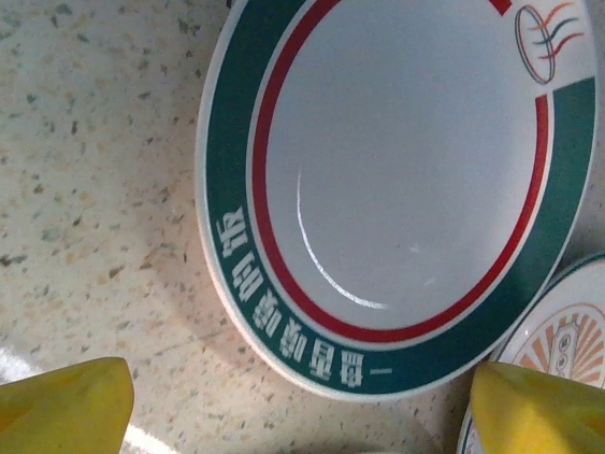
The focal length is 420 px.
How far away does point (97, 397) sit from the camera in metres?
0.078

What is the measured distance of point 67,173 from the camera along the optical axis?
4.31 inches

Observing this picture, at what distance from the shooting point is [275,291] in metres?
0.137

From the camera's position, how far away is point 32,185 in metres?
0.106

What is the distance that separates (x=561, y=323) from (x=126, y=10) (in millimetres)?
259

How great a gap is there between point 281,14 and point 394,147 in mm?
66

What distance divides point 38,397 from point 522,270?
0.193 m

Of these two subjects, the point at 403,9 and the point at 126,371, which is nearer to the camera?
the point at 126,371

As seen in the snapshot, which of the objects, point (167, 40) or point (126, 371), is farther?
point (167, 40)

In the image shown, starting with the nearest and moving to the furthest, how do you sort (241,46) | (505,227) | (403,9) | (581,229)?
(241,46), (403,9), (505,227), (581,229)

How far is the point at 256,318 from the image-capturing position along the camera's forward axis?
12.8cm

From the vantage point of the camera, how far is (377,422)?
0.626ft

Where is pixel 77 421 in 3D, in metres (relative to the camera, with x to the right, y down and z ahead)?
(-0.039, 0.034, 0.072)

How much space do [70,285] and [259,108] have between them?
7.4 cm

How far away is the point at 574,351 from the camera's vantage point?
0.253 metres

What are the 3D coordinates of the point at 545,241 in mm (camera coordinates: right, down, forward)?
(113, 7, 195)

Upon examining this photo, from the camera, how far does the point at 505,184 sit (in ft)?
0.634
